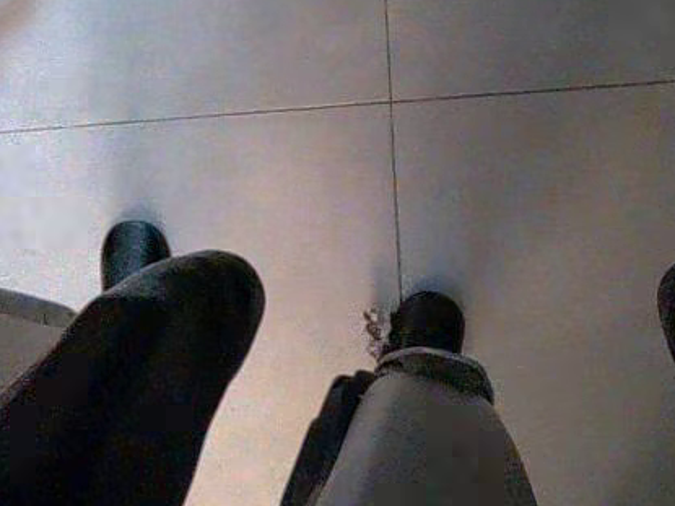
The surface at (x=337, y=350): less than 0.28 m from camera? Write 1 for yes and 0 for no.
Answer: 0
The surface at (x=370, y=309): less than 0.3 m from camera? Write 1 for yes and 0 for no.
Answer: 0
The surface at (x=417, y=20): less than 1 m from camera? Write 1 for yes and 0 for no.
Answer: 1
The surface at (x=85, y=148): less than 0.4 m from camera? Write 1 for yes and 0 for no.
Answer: 0
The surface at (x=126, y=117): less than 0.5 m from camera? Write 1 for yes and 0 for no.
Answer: 0
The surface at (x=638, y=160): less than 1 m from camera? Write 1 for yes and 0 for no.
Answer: 1
